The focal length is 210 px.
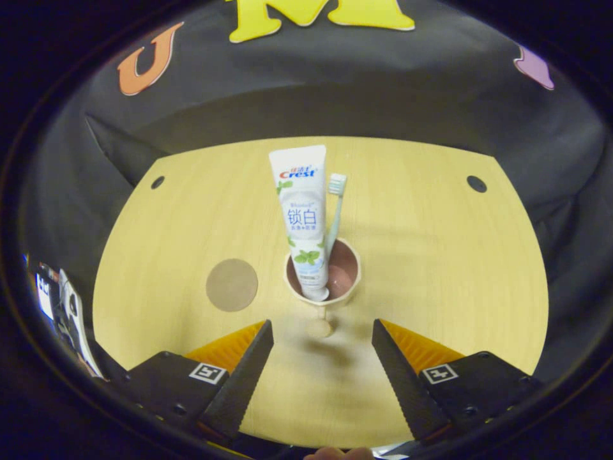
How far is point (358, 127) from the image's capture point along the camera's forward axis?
397 mm

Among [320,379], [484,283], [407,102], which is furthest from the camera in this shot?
[407,102]

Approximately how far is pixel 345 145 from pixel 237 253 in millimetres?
350

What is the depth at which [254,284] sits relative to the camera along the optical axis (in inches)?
11.37

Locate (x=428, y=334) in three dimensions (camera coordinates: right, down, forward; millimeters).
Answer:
(167, 166, 211)

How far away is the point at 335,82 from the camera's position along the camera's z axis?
0.949 ft

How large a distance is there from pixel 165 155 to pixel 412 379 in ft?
2.658

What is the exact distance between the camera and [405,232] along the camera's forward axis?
0.299 m

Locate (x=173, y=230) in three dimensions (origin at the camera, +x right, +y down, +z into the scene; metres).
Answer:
(-0.283, 0.000, 0.364)

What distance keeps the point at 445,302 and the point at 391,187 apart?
0.248 metres

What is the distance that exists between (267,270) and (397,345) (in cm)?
23.4

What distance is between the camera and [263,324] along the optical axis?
0.439 ft

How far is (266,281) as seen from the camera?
0.289 metres

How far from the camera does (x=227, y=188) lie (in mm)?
402

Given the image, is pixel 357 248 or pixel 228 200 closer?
pixel 357 248

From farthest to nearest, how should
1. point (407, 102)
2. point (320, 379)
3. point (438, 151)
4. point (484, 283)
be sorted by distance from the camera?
point (438, 151) → point (407, 102) → point (484, 283) → point (320, 379)

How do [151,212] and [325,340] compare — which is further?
[151,212]

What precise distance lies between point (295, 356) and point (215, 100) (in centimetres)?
57.9

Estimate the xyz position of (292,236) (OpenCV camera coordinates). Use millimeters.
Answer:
(-13, 7, 178)

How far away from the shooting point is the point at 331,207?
1.149ft

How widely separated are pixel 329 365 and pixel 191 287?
10.16 inches

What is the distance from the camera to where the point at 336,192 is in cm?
16.6
